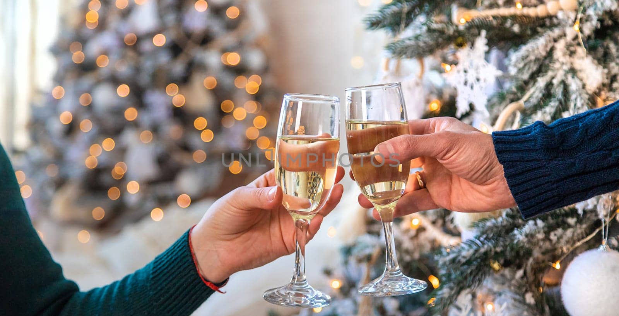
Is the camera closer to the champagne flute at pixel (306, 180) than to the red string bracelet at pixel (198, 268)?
yes
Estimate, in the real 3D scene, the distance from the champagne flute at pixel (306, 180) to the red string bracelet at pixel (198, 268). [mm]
186 mm
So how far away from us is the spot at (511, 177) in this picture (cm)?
69.3 cm
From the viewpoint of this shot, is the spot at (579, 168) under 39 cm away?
no
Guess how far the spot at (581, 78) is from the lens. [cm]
80.8 cm
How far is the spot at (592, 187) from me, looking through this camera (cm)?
70.0 cm
